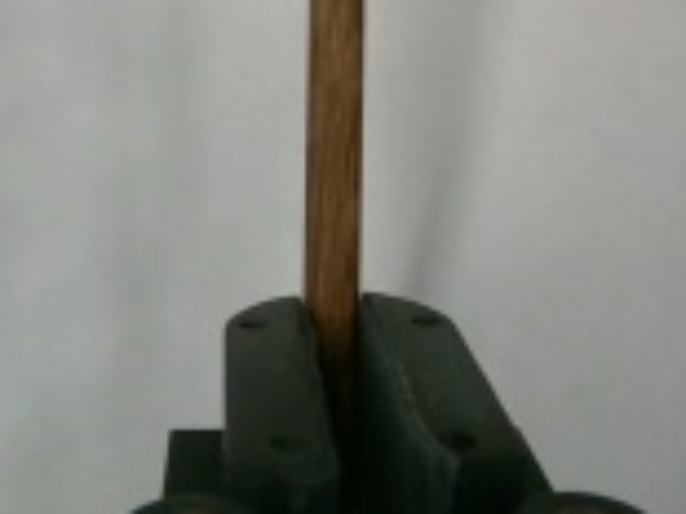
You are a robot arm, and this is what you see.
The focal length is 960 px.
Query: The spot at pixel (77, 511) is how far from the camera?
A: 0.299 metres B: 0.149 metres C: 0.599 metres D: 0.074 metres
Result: B
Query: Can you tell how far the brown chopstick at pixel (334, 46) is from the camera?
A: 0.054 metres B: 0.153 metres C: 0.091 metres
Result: C
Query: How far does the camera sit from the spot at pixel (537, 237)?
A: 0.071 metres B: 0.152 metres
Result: B
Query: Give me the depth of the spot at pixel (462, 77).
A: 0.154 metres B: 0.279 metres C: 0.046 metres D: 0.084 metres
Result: A
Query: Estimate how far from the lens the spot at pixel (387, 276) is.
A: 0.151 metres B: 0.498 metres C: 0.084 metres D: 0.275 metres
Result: A
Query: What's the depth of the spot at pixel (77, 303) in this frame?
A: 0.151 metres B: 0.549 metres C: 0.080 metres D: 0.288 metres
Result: A
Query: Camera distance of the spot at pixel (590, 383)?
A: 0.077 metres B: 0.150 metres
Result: B
